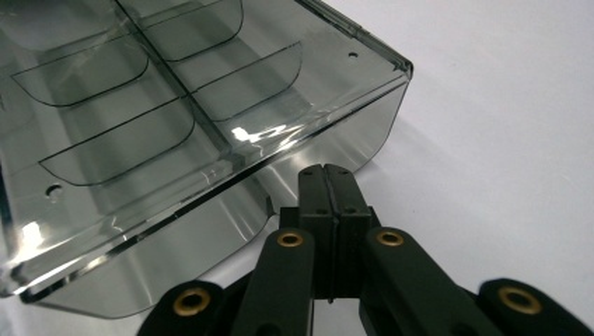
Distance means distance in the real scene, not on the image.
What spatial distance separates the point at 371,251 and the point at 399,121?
10.6cm

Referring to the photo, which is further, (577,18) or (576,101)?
(577,18)

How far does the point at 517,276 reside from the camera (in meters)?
0.11

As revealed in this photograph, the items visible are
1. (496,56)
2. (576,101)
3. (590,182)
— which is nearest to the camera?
(590,182)

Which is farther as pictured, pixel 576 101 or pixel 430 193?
pixel 576 101

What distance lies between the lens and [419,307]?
0.170 feet

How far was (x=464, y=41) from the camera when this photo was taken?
0.20 m

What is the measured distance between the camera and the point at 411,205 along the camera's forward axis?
130 mm

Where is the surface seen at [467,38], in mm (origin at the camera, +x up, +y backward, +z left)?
(85, -197, -112)

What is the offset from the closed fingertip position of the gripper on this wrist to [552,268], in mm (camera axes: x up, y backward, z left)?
(-30, -3, -89)

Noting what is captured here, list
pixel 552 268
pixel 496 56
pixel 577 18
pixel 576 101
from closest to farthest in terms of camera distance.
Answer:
pixel 552 268 < pixel 576 101 < pixel 496 56 < pixel 577 18

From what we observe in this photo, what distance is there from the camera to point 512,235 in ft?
0.40

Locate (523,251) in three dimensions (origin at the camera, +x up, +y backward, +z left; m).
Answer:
(-0.032, -0.119, -0.089)

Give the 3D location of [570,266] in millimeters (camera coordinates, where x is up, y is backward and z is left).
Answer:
(-37, -115, -105)

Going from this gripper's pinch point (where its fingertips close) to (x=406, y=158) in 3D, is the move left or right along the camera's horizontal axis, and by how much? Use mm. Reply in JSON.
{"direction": "right", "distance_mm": 43}

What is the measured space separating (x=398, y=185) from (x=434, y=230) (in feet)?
0.08

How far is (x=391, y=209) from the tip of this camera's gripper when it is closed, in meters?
0.04

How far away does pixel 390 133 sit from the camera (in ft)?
0.50

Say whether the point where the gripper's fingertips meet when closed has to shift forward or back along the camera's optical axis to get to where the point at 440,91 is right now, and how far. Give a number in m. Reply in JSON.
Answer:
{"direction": "forward", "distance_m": 0.056}

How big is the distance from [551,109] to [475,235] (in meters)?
0.10

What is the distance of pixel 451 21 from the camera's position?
0.677 ft

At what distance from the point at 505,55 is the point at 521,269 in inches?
5.43

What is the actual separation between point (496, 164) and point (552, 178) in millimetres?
24

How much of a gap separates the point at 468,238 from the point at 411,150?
0.153ft

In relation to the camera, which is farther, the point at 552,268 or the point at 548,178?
the point at 548,178

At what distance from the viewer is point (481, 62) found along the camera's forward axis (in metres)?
0.18

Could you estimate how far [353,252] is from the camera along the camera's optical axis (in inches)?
2.97
